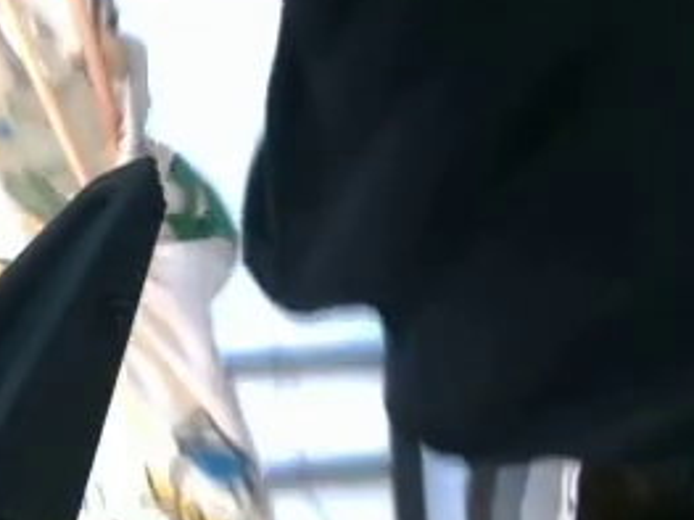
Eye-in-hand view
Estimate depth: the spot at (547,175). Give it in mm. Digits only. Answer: 365
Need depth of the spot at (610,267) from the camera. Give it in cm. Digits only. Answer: 36.8
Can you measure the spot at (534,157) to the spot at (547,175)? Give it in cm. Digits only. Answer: 1.0
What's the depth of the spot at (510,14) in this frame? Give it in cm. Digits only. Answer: 32.3
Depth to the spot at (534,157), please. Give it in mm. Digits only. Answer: 363
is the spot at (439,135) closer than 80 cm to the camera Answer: yes
